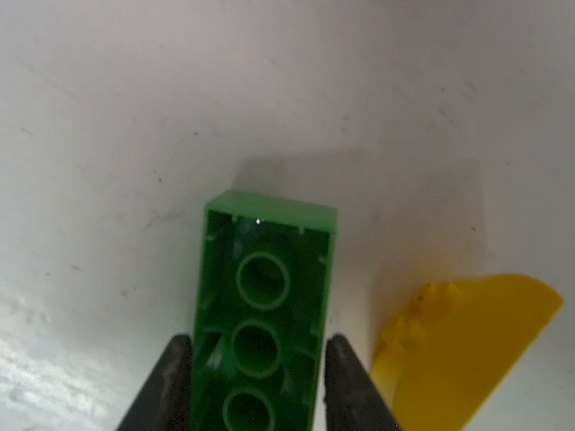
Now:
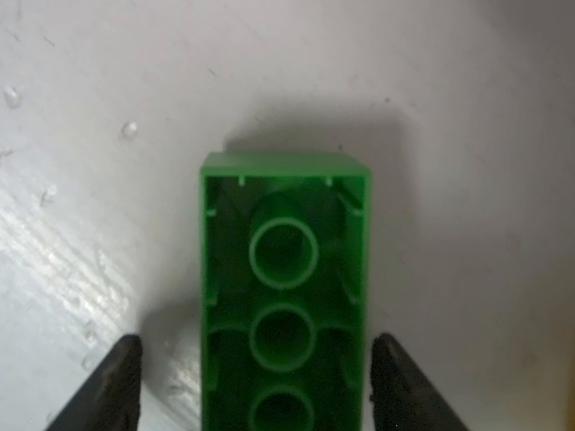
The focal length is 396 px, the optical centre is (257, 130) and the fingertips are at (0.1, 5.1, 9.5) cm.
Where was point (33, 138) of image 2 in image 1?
out of view
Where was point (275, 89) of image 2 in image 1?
[92, 138]
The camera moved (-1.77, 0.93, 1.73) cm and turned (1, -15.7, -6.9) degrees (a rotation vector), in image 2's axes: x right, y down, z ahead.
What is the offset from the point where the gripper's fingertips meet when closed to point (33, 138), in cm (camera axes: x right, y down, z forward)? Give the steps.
In image 1: out of view, so can't triangulate
Depth ≈ 9.1 cm
Right of the camera = (x - centre x) × depth / focal length = (33 - 257) × 9.1 / 396 = -5.1 cm
Down from the camera = (y - centre y) × depth / focal length = (138 - 130) × 9.1 / 396 = 0.2 cm
From the fingertips = (right, down, depth) - fingertips = (-5.1, 0.2, 9.1) - (0.1, 5.1, 9.5) = (-5.2, -4.9, -0.4) cm
Between the fingers? no
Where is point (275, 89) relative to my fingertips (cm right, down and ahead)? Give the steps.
In image 1: (92, 138)
Lens distortion: small
Corrected for the turn = (92, 138) rotated by (-1, 15.7, 6.9) degrees = (209, 132)
Disparity in x = 209 - 275 = -66 px
Pixels from centre = 209 - 257 = -48 px
Depth = (focal length × move right - pixels from centre × move ahead) / disparity = (396 × (-1.77) - (-48) × 1.73) / (-66) = (-700.92 - (-83.04)) / (-66) = -617.88 / (-66) = 9.4 cm
Right of the camera = (x - centre x) × depth / focal length = (275 - 257) × 9.4 / 396 = 0.4 cm
Down from the camera = (y - centre y) × depth / focal length = (89 - 130) × 9.4 / 396 = -1.0 cm
From the fingertips = (right, down, depth) - fingertips = (0.4, -1.0, 9.4) - (0.1, 5.1, 9.5) = (0.3, -6.1, -0.1) cm
Between the fingers? no
